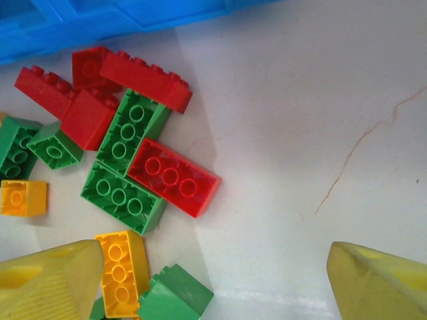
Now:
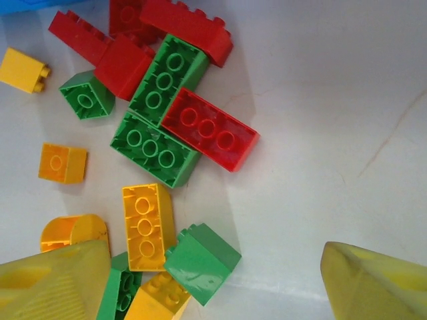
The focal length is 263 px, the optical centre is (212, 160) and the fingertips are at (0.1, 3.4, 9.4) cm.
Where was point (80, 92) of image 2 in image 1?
[48, 144]
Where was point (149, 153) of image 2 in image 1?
[118, 202]
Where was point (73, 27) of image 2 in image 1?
[38, 82]
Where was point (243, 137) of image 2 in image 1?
[204, 183]
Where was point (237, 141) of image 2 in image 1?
[199, 188]
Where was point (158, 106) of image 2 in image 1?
[123, 156]
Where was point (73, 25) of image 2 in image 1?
[37, 80]
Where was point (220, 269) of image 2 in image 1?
[191, 315]
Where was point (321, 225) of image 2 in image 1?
[284, 260]
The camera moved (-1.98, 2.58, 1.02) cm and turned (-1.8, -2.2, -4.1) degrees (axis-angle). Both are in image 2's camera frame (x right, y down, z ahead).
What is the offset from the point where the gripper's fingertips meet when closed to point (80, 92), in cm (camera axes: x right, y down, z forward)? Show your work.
In image 1: (48, 144)
Lens distortion: small
Without the rotation = (48, 144) rotated by (1.8, 2.2, 4.1) degrees = (63, 125)
Shift in y = 125 - 92 = 33 px
Pixels from centre = 125 - 160 = -35 px
Depth = (focal length * move down - pixels from centre * move ahead) / shift = (263 * 2.58 - (-35) * 1.02) / 33 = (678.54 - (-35.7)) / 33 = 714.24 / 33 = 21.6 cm
Right of the camera = (x - centre x) * depth / focal length = (80 - 212) * 21.6 / 263 = -10.8 cm
Down from the camera = (y - centre y) * depth / focal length = (92 - 160) * 21.6 / 263 = -5.6 cm
Offset = (right, down, depth) - fingertips = (-10.8, -5.6, 21.6) - (0.1, 3.4, 9.4) = (-10.9, -9.0, 12.2) cm
Between the fingers? no
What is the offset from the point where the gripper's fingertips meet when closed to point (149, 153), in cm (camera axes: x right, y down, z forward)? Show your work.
In image 1: (118, 202)
Lens distortion: small
Without the rotation = (118, 202) rotated by (1.8, 2.2, 4.1) degrees = (127, 187)
Shift in y = 187 - 153 = 34 px
Pixels from centre = 187 - 160 = 27 px
Depth = (focal length * move down - pixels from centre * move ahead) / shift = (263 * 2.58 - 27 * 1.02) / 34 = (678.54 - 27.54) / 34 = 651 / 34 = 19.1 cm
Right of the camera = (x - centre x) * depth / focal length = (149 - 212) * 19.1 / 263 = -4.6 cm
Down from the camera = (y - centre y) * depth / focal length = (153 - 160) * 19.1 / 263 = -0.5 cm
Offset = (right, down, depth) - fingertips = (-4.6, -0.5, 19.1) - (0.1, 3.4, 9.4) = (-4.7, -3.9, 9.7) cm
Between the fingers? no
